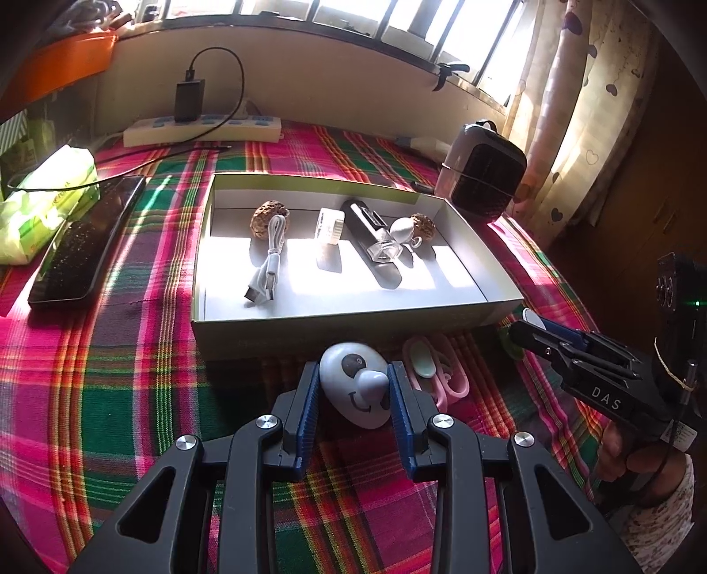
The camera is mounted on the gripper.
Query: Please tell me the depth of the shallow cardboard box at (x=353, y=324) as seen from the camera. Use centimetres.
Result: 14.0 centimetres
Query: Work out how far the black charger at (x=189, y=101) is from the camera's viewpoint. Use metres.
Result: 0.261 metres
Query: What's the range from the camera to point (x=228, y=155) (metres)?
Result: 0.283 metres
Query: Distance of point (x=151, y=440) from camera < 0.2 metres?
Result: Yep
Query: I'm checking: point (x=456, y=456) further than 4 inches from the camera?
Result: Nope
